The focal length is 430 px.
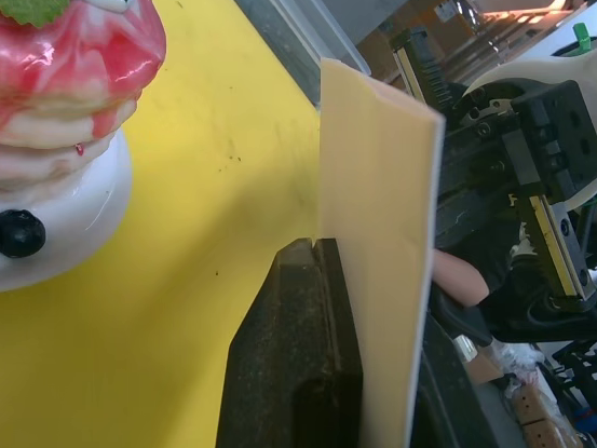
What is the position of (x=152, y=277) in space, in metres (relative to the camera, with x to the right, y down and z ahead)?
(-0.051, 0.019, 0.148)

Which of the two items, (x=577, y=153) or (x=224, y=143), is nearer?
(x=577, y=153)

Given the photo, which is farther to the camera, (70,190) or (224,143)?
(224,143)

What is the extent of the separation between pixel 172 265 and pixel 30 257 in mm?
54

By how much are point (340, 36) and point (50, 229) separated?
16.59 inches

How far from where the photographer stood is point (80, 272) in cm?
12.8

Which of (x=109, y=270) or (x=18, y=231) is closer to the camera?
(x=18, y=231)

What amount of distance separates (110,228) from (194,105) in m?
0.12

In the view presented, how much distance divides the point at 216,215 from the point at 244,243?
19mm

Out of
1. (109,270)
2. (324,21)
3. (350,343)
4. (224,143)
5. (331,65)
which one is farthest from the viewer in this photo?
(324,21)

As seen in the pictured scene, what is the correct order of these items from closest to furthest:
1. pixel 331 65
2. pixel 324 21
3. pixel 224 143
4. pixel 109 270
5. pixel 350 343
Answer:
pixel 350 343 → pixel 331 65 → pixel 109 270 → pixel 224 143 → pixel 324 21

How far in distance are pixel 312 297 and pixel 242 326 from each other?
1.2 cm

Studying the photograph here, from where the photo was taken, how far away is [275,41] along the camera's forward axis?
44.0cm

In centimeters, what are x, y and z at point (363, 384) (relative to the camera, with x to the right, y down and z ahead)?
(0.9, 2.2, 5.8)

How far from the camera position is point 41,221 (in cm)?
11.6

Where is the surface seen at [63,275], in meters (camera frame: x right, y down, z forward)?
(-0.069, 0.015, 0.124)

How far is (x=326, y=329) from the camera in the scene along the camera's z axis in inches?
2.48

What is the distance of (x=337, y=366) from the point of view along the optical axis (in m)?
0.06

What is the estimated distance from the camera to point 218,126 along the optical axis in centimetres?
24.0

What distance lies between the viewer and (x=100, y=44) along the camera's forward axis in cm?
9.6

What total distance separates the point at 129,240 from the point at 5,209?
1.78 inches

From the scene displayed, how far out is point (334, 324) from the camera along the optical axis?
63mm

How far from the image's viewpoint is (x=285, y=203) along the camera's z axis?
252mm
